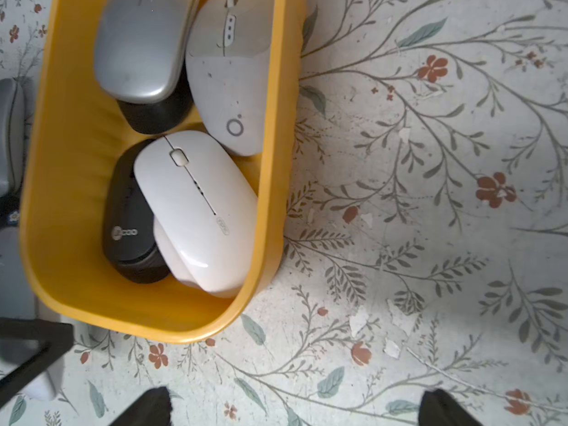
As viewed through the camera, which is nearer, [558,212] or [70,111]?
[558,212]

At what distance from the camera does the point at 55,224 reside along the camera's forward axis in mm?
213

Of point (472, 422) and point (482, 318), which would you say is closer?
point (472, 422)

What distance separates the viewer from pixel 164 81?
0.644 ft

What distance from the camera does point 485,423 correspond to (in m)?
0.16

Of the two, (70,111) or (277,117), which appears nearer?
(277,117)

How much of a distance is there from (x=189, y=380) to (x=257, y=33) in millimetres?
226

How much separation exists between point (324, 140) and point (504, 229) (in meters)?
0.12

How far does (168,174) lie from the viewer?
194 millimetres

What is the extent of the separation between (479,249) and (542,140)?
0.06m

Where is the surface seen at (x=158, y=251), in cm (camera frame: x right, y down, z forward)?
(-8.1, 2.4, 20.4)

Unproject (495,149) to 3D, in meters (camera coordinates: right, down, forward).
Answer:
(0.120, -0.033, 0.170)

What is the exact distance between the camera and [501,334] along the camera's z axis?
0.16 meters

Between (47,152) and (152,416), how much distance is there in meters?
0.20

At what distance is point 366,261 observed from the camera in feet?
0.62

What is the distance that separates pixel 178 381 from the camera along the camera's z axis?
0.752ft

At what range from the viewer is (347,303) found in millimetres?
190
